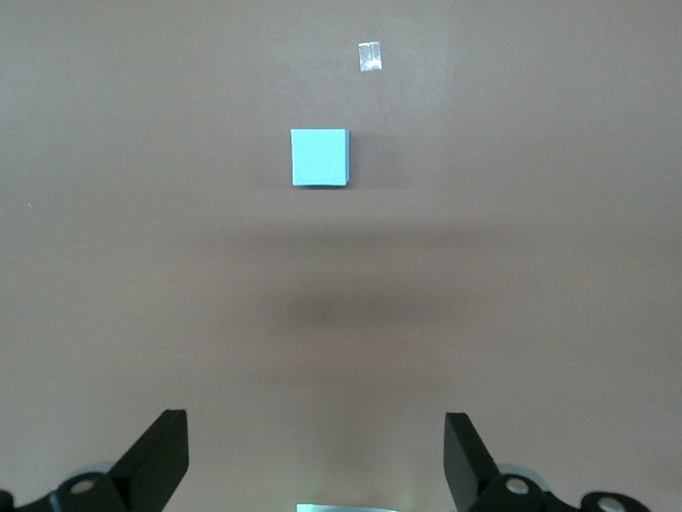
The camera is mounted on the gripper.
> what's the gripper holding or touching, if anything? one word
Nothing
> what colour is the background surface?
It's a greyish brown.
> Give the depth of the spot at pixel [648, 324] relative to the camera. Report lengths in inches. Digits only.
22.0
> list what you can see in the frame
light blue cube, small shiny silver patch, two black gripper fingers, pale blue edge at the bottom
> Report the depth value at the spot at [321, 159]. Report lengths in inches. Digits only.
18.9
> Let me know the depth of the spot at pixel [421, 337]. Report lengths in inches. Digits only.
23.1
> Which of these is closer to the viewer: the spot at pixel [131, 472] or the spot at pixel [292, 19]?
spot at pixel [131, 472]
